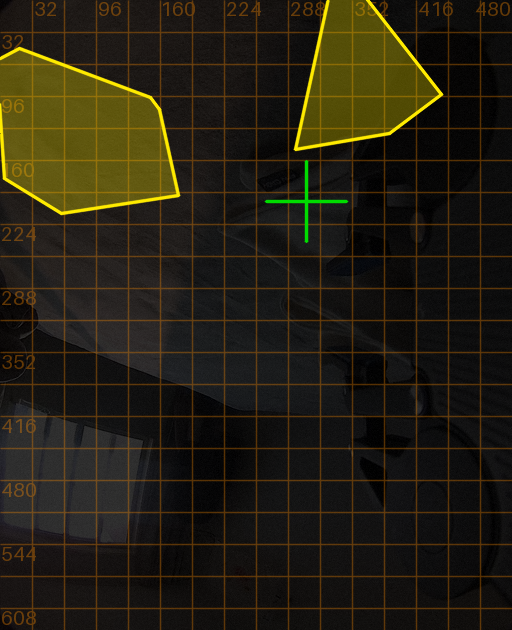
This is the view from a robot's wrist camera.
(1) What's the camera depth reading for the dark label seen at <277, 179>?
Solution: Roughly 13.2 cm from the viewpoint.
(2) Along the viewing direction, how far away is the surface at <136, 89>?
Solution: It's 11.4 cm away.
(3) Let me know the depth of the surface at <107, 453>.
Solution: Close to 216.2 cm.
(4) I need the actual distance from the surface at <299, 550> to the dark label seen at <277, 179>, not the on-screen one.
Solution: Close to 236.2 cm.
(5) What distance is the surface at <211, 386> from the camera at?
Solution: 125.8 cm, roughly.
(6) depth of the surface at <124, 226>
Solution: Close to 24.3 cm.
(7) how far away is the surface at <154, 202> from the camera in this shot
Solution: Roughly 20.9 cm from the viewpoint.
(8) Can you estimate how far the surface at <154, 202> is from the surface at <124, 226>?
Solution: Approximately 5.5 cm.
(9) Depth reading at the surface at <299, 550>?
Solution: Around 162.6 cm.
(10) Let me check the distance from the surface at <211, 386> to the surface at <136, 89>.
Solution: Best guess: 123.5 cm.
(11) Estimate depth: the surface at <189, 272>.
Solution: Roughly 31.3 cm from the viewpoint.
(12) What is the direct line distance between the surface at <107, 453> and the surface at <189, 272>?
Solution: I get 261.9 cm.
